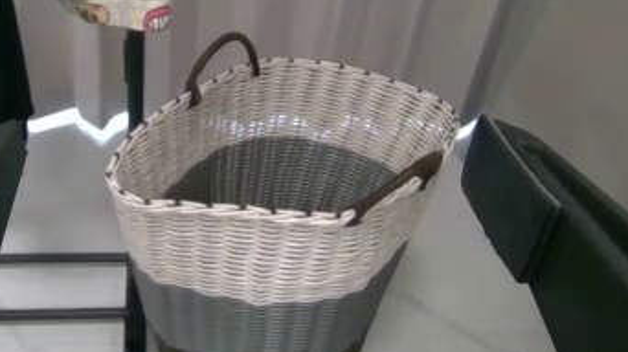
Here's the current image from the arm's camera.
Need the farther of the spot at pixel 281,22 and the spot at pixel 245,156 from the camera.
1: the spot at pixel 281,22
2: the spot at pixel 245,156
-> 1
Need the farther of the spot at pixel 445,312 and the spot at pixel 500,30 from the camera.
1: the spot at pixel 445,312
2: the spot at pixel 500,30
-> 2
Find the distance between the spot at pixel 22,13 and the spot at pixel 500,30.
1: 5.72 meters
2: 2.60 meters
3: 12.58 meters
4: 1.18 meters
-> 4
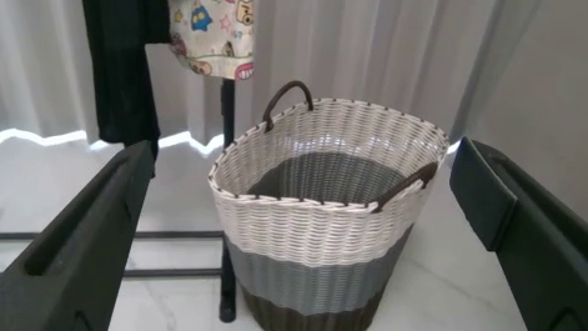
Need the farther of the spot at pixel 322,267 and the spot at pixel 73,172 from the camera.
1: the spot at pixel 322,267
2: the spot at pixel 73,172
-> 2
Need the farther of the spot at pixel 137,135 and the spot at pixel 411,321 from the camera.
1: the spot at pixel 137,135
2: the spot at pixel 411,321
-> 2
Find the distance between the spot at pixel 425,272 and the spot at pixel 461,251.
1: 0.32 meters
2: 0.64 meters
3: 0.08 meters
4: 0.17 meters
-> 4
